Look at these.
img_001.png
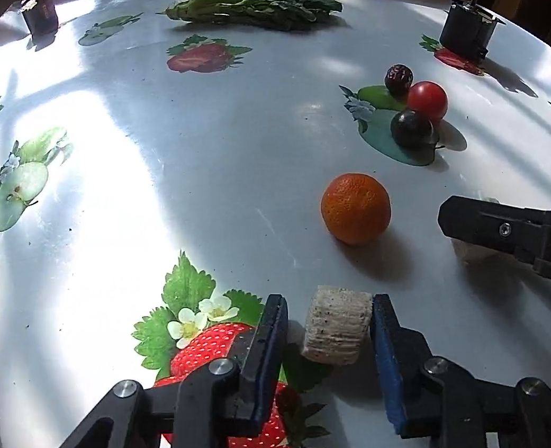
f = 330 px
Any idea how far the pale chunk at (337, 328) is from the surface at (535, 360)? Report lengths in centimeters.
10.5
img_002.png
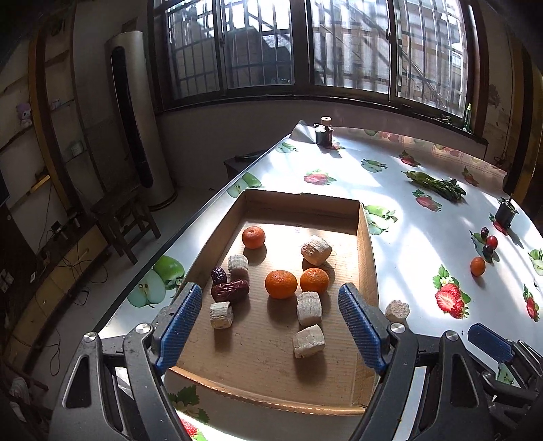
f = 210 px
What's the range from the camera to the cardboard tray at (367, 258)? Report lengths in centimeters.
24.0
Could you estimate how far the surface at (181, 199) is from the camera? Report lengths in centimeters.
186.3
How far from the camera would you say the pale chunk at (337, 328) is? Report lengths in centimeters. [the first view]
10.5
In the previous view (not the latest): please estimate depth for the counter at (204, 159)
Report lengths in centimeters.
17.8
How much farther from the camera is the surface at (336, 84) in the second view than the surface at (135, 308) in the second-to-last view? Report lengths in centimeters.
98.9
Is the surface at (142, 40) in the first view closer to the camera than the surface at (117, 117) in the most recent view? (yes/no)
yes
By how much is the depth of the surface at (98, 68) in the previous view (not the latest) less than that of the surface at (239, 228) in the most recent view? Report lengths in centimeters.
8.3
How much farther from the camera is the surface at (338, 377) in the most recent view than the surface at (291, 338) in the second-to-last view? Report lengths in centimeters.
3.4
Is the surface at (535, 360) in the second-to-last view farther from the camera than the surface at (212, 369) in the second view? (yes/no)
no
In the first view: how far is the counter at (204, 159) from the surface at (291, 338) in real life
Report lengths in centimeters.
10.8
